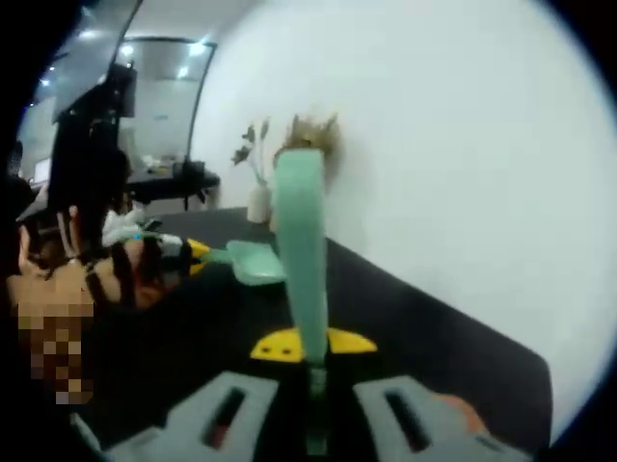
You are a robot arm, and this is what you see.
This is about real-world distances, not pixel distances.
Point (253, 363) and point (391, 178) sit about 509 mm from each other.
For point (391, 178) versus point (281, 63), closer to the camera is point (391, 178).
Along the camera's viewing axis, point (486, 229) is 334 mm out.
Point (253, 363) has a depth from the camera of 69 mm.
Checking point (406, 167) against point (451, 329), the one with less depth is point (451, 329).
